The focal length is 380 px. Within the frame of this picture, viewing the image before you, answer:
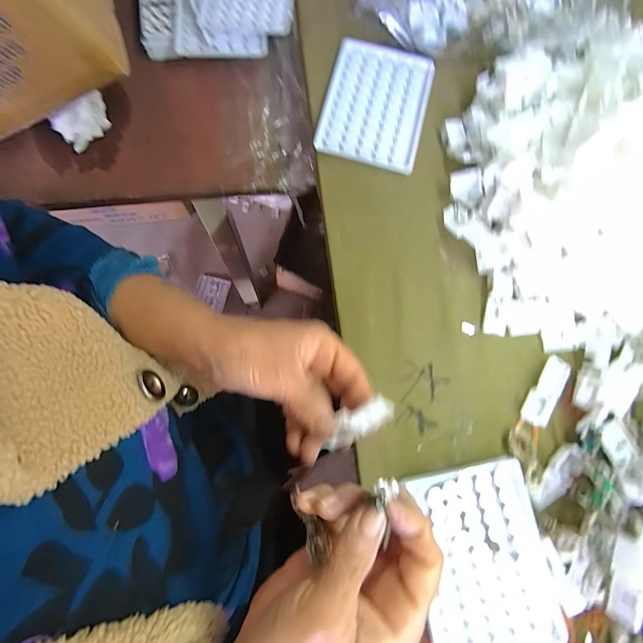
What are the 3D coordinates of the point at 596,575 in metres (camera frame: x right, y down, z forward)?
(0.204, 0.188, 0.283)

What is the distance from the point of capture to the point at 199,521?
0.968 ft

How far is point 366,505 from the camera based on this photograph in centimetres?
20.4

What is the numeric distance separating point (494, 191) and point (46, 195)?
0.438 metres

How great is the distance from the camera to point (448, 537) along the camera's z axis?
28.4 centimetres

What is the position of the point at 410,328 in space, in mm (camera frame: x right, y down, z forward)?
(78, 6, 335)

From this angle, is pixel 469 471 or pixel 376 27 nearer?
pixel 469 471

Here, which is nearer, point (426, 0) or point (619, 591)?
point (619, 591)

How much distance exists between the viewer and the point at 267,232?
1133 millimetres

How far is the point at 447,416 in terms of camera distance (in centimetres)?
32.0

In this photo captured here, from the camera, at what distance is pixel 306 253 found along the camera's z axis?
92.1 centimetres

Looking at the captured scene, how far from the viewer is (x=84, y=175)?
39.4 centimetres

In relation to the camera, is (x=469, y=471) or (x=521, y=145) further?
(x=521, y=145)

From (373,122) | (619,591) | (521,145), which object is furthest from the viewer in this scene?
(373,122)

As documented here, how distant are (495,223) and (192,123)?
0.331 m

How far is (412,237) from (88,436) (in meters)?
0.290

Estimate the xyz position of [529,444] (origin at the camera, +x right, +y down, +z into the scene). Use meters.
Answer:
(0.170, 0.101, 0.313)

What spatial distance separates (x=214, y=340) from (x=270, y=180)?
0.718ft

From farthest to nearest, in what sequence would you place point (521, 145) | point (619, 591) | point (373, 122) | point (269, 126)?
point (269, 126), point (373, 122), point (521, 145), point (619, 591)

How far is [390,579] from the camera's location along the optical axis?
205 millimetres

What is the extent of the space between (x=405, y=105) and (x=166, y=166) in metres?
0.253

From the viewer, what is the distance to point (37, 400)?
0.208 meters

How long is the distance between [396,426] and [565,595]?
16.9cm
